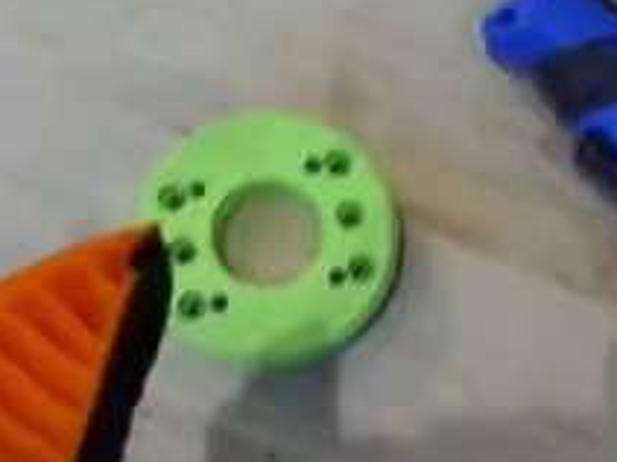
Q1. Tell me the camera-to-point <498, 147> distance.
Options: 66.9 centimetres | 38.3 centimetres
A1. 38.3 centimetres

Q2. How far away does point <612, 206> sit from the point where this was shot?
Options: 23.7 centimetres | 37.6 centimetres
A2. 37.6 centimetres

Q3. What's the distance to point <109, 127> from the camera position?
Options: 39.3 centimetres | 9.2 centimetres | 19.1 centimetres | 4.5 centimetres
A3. 39.3 centimetres

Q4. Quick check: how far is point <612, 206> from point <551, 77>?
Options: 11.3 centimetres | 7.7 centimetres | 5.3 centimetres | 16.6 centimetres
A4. 5.3 centimetres

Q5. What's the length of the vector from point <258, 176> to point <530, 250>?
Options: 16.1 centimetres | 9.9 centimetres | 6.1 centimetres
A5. 9.9 centimetres

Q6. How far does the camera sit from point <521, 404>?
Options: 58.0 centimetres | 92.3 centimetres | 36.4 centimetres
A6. 36.4 centimetres

